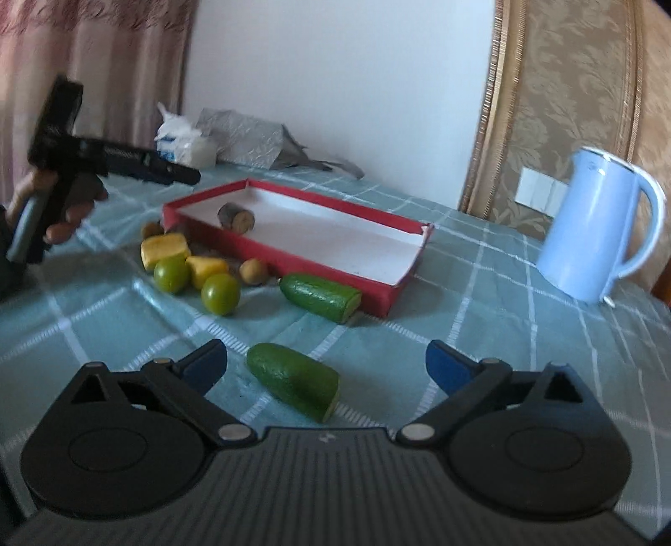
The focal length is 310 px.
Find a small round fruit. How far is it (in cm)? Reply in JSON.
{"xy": [220, 292], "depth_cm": 24.5}
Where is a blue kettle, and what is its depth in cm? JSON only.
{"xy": [581, 258], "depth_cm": 36.4}
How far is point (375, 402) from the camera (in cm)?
19.8
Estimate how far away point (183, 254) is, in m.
0.286
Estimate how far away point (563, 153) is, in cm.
54.5
